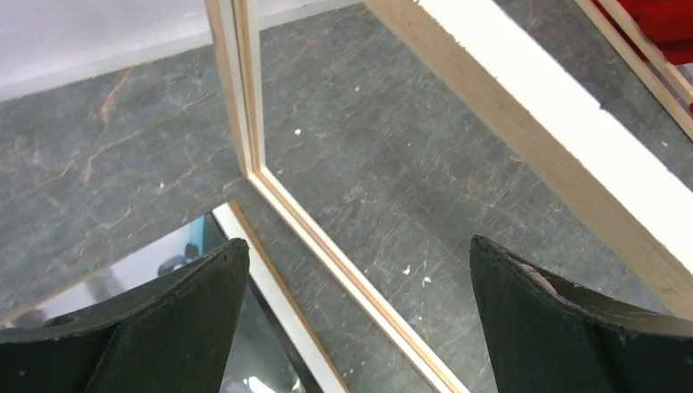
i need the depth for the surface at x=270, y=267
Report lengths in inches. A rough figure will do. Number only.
15
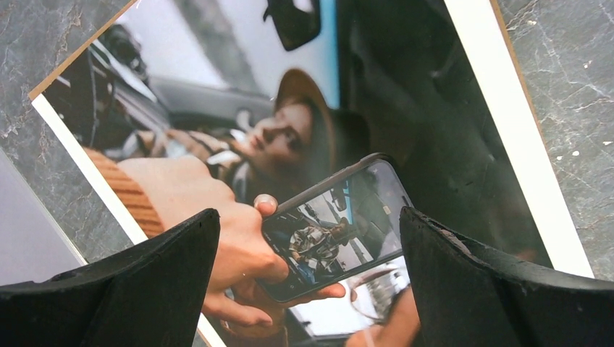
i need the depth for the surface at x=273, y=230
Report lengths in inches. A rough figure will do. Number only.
9
